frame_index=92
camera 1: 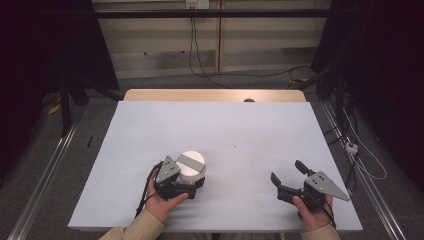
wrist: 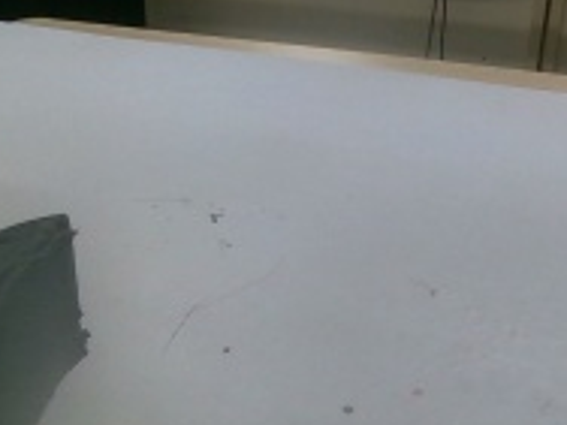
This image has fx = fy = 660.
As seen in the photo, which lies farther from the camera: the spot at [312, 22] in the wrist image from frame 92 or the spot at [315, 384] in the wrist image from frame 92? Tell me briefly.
I think the spot at [312, 22] in the wrist image from frame 92.
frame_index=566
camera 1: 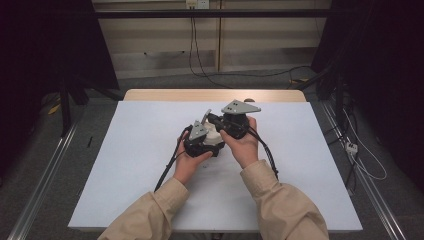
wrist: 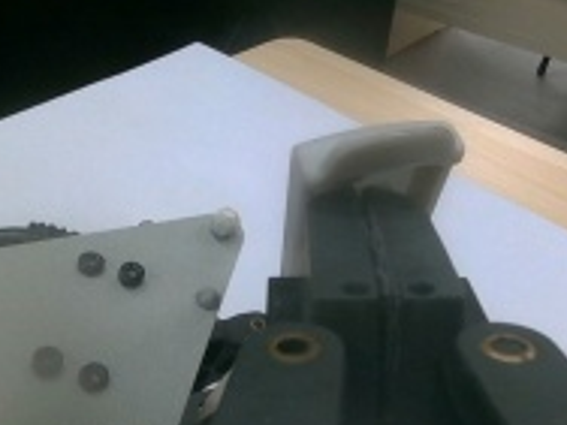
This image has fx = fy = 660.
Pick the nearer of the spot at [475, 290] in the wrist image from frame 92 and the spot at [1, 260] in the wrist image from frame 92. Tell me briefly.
Looks like the spot at [1, 260] in the wrist image from frame 92.
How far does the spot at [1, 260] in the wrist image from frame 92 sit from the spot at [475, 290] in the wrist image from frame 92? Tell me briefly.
19.3cm or so.
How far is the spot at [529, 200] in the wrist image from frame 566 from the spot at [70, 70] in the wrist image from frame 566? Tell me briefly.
60.5cm
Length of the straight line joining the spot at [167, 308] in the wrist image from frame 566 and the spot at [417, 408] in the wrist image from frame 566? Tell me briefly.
Around 5.0cm, point to point.
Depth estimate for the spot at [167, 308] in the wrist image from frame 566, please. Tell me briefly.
About 11.4cm from the camera.
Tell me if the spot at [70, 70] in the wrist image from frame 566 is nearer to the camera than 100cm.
Yes.
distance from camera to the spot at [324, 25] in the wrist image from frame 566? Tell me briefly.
About 118.3cm from the camera.
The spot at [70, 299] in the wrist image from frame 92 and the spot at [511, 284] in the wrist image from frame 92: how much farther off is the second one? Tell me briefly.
14.9cm behind.
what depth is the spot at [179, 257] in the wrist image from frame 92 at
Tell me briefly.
26.8cm.
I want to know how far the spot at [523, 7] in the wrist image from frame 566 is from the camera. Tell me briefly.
About 143.1cm.
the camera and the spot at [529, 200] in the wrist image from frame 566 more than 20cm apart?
Yes.
